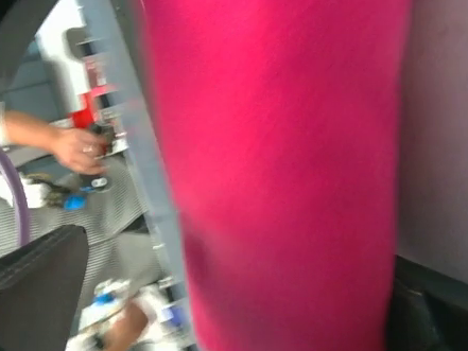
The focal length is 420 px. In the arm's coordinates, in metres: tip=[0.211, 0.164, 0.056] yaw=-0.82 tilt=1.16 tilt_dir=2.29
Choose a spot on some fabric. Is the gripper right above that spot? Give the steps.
Fabric: pixel (277, 21)
Spot straight below the gripper: (317, 185)
Gap right in the image ≈ 0.017 m (measured parallel to the ground, though from here the point appears left of the landing spot)
Gap up in the image ≈ 0.084 m
Image right, in the arm's axes = (cos(yaw), sin(yaw)) = (cos(-0.82), sin(-0.82)) = (0.682, -0.731)
Image up, in the arm's axes = (-sin(yaw), cos(yaw)) = (0.731, 0.682)
Move = gap right * image right + gap up * image up = 0.017 * (0.682, -0.731) + 0.084 * (0.731, 0.682) = (0.073, 0.045) m
Goal = tip + move = (0.211, 0.164) + (0.073, 0.045) = (0.284, 0.209) m
Distance to move = sqrt(0.073^2 + 0.045^2) = 0.086 m
Lined up (within 0.02 m)? 0.086 >= 0.02, so no
